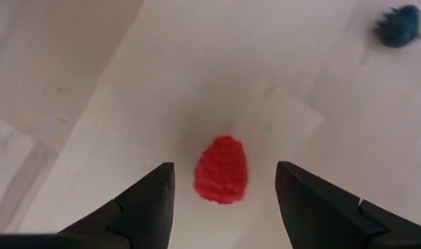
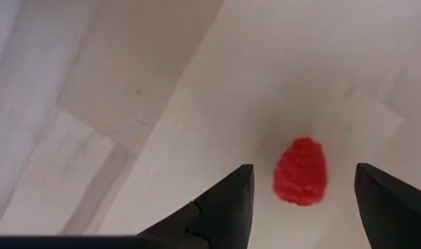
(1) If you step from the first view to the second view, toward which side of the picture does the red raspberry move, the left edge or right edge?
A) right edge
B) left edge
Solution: A)
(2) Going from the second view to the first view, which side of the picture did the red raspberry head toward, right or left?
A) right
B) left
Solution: B)
